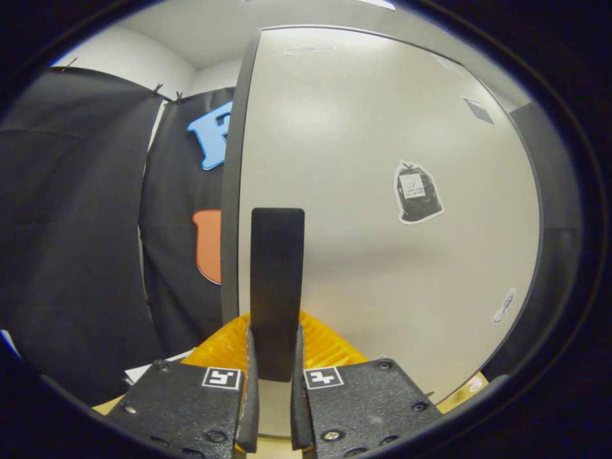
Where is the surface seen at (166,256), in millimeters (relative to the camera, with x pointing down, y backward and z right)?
(121, -663, -545)

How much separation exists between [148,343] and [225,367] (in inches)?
39.31

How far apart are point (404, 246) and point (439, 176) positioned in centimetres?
7.3

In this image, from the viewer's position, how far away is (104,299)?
0.44 metres

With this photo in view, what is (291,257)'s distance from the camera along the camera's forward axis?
11.5 cm

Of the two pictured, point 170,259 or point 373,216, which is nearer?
point 373,216

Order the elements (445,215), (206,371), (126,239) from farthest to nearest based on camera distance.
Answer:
1. (126,239)
2. (445,215)
3. (206,371)

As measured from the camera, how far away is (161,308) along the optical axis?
0.66 metres

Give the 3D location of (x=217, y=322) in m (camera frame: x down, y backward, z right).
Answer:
(0.400, -0.641, -0.320)

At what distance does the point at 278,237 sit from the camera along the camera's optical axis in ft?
0.38

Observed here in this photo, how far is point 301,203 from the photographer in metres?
0.15

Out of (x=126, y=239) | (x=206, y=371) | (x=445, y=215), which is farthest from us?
(x=126, y=239)

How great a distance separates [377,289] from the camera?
14.3 centimetres

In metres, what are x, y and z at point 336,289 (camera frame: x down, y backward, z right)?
(0.050, -0.146, 0.024)

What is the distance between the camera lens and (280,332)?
0.12m

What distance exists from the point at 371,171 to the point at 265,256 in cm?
10.3

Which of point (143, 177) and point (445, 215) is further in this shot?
point (143, 177)

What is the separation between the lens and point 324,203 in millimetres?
147

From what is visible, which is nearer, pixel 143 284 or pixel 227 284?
pixel 227 284

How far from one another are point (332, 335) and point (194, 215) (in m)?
0.72

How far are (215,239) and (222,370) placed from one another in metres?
0.66

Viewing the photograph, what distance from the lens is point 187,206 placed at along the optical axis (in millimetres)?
677

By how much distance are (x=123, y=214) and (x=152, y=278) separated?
33.5cm
